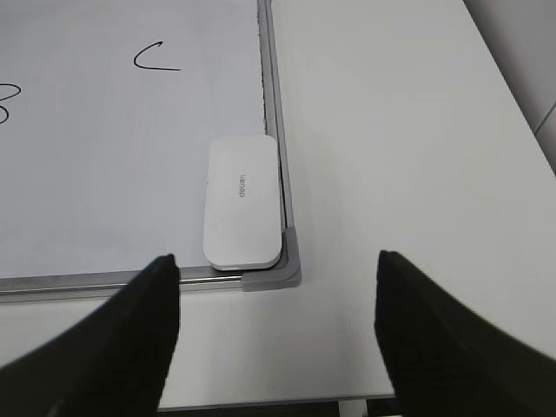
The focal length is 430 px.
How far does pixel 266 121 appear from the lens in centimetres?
42.2

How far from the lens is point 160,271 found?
103mm

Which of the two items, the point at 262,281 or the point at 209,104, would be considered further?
the point at 209,104

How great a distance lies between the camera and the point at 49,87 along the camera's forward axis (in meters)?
0.455

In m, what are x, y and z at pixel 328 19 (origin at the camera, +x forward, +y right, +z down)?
(0.529, 0.060, -0.214)

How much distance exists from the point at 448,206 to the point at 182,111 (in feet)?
0.887

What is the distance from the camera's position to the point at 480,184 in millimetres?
387

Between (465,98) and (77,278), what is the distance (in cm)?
40.4

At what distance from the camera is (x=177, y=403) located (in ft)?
0.943

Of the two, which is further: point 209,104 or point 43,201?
point 209,104

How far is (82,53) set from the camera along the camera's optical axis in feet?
1.595

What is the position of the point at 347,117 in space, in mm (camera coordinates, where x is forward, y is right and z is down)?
(435, 69, -77)

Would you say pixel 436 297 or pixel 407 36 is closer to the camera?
pixel 436 297

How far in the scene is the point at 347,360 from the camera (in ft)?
0.990

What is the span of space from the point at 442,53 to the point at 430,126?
118 millimetres

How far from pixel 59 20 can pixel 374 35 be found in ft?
1.250

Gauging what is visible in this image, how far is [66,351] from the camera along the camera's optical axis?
0.239ft

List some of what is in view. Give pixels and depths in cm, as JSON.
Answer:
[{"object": "grey corner cap", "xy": [291, 265], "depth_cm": 32.6}, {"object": "eraser", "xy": [241, 202], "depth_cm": 35.4}]
